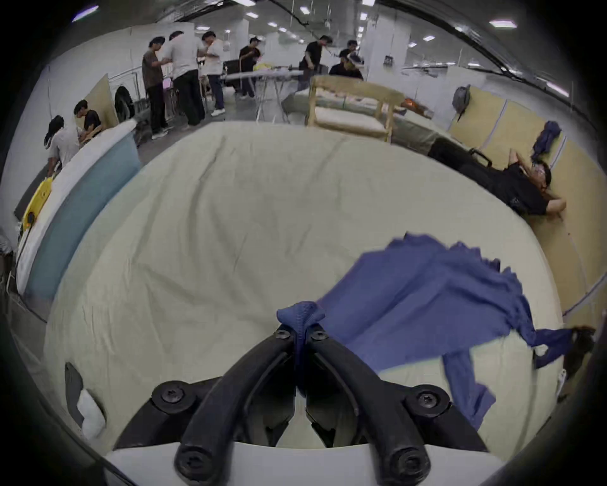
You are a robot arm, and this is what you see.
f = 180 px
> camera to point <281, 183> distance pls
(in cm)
Roughly 36.6 centimetres.
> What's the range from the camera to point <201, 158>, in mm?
425 millimetres or so.
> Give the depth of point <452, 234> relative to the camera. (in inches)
Approximately 13.0 inches.
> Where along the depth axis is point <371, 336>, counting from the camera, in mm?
Point <371, 336> sits about 164 millimetres away.
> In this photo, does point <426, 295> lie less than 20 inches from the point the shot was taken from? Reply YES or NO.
YES
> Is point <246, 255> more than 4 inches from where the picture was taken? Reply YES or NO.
YES
